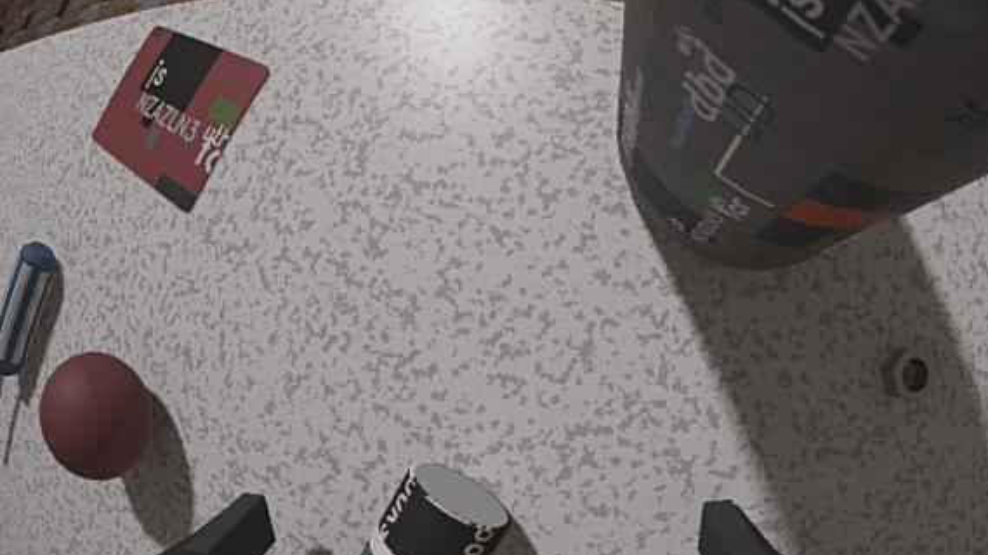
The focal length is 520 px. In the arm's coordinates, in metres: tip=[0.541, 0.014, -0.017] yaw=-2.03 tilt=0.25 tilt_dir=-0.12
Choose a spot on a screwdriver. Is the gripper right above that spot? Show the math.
Screwdriver: at (23, 304)
Spot straight below the gripper: (482, 519)
Error right in the picture ≈ -0.190 m
Error up in the picture ≈ 0.060 m
Picture right, in the arm's axes = (cos(yaw), sin(yaw)) = (cos(-2.03), sin(-2.03)) = (-0.443, -0.896)
Picture up, in the arm's axes = (-sin(yaw), cos(yaw)) = (0.896, -0.443)
Move = error right × picture right + error up × picture up = -0.190 × (-0.443, -0.896) + 0.060 × (0.896, -0.443) = (0.138, 0.144) m
New position = tip + move = (0.541, 0.014) + (0.138, 0.144) = (0.679, 0.158) m
Distance to move = √(0.138² + 0.144²) = 0.199 m
Lined up (within 0.02 m)? 0.199 ≥ 0.02, so no
